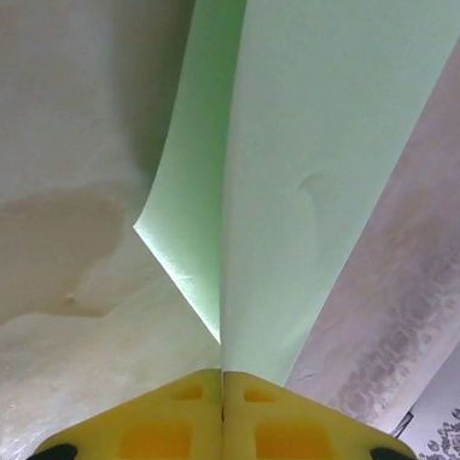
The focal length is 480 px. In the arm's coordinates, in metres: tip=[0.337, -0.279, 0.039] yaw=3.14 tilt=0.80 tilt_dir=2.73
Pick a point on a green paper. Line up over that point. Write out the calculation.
Green paper: pixel (180, 222)
Going straight down, the gripper lands at: (152, 323)
Error right in the image ≈ 0.009 m
Error up in the image ≈ 0.026 m
Image right, in the arm's axes = (cos(yaw), sin(yaw)) = (cos(3.14), sin(3.14)) = (-1.000, 0.002)
Image up, in the arm's axes = (-sin(yaw), cos(yaw)) = (-0.002, -1.000)
Move = error right × image right + error up × image up = 0.009 × (-1.000, 0.002) + 0.026 × (-0.002, -1.000) = (-0.009, -0.026) m
Target = tip + move = (0.337, -0.279) + (-0.009, -0.026) = (0.328, -0.305) m
Length of the move = √((-0.009)² + (-0.026)²) = 0.028 m
Lined up before moving (within 0.02 m)? 0.028 ≥ 0.02, so no
